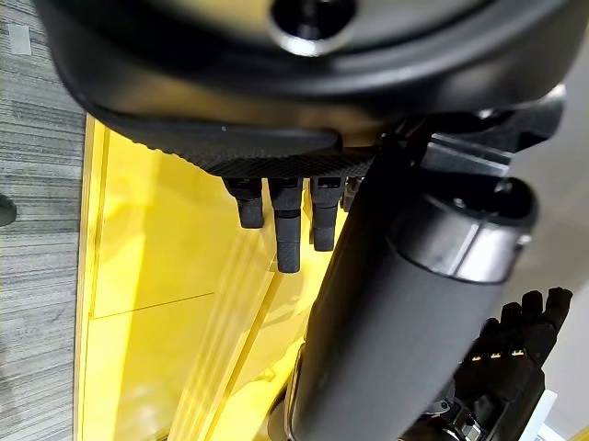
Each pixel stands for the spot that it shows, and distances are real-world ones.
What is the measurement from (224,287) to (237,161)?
0.180 meters

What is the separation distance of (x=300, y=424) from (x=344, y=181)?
103 millimetres

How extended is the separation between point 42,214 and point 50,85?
26.1cm

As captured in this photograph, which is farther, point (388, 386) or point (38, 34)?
point (38, 34)

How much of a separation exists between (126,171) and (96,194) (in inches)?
2.37

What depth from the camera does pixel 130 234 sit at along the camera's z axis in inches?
20.91

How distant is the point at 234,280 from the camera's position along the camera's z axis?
0.228m

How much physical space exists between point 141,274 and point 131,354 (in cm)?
25.0

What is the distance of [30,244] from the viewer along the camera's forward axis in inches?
23.66

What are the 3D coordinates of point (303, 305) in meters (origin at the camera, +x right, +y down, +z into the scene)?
(-0.004, 0.069, 0.259)

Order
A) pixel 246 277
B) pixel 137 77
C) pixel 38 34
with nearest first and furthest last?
1. pixel 137 77
2. pixel 246 277
3. pixel 38 34

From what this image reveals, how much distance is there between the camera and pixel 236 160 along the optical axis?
7.9 cm

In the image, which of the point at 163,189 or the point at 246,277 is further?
the point at 163,189

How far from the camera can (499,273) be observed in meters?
0.053

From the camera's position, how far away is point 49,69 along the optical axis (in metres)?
0.500

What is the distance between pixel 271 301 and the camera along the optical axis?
0.219 metres

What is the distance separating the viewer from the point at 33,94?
1.638 feet

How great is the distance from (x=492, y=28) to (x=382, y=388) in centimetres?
7.2

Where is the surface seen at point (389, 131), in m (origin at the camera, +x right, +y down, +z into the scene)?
(0.017, -0.020, 0.057)

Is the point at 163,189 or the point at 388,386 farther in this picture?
the point at 163,189

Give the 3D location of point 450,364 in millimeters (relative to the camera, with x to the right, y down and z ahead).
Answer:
(32, 30, 62)

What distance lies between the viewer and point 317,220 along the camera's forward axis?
0.182 metres

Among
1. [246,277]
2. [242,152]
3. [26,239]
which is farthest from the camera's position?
[26,239]
